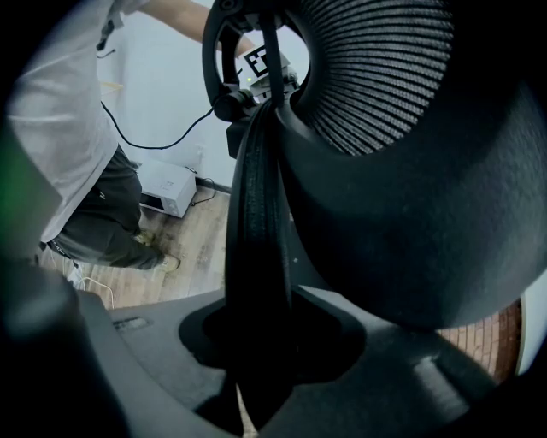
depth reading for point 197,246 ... 0.919 m
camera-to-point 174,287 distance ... 0.710 m
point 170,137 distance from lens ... 0.751 m
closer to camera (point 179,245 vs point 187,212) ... Point 179,245
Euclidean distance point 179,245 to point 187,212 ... 0.295 m
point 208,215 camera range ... 1.077 m
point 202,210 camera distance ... 1.071 m
